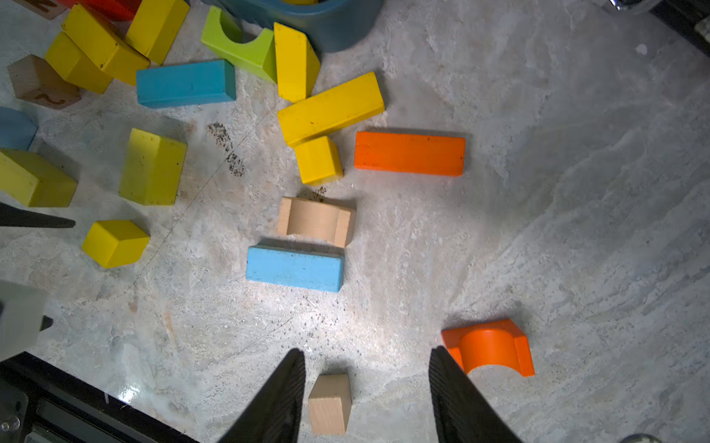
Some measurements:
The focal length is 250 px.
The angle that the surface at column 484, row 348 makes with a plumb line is 84 deg.
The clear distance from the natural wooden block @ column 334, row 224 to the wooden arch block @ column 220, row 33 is 0.10 meters.
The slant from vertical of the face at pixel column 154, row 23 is 87 deg.
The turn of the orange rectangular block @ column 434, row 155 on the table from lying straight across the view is 5 deg.
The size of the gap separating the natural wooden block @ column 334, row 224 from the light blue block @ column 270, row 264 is 0.01 meters.
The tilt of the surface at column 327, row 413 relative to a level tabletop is 1 deg.
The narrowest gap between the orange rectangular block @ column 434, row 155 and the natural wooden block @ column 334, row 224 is 0.03 meters.
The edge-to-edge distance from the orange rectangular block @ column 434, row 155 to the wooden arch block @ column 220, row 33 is 0.09 meters.
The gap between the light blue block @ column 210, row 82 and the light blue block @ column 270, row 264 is 0.13 meters.
